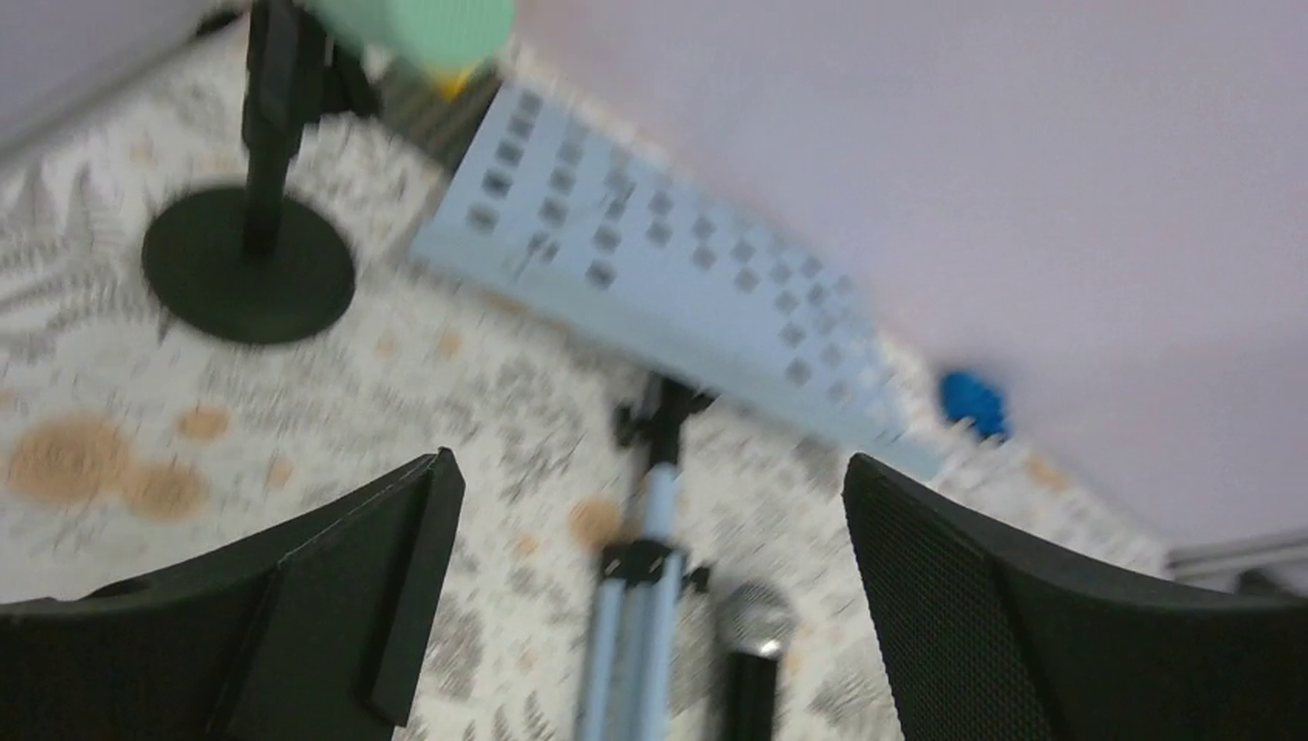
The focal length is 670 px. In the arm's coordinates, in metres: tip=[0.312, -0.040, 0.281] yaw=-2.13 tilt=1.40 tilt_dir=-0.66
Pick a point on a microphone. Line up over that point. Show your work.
Microphone: pixel (761, 621)
Spot straight below the gripper: (388, 622)
Offset right in the picture ≈ 0.220 m
Offset up in the picture ≈ 0.012 m
Picture right, in the arm's axes = (cos(yaw), sin(yaw)) = (cos(-2.13), sin(-2.13)) = (-0.531, -0.848)
Picture up, in the arm's axes = (-sin(yaw), cos(yaw)) = (0.848, -0.531)
Move = offset right · picture right + offset up · picture up = 0.220 · (-0.531, -0.848) + 0.012 · (0.848, -0.531) = (-0.107, -0.193) m
Goal = tip + move = (0.312, -0.040) + (-0.107, -0.193) = (0.205, -0.233) m
Length of the move = √((-0.107)² + (-0.193)²) = 0.221 m
Lined up before moving (within 0.02 m)? 0.221 ≥ 0.02, so no
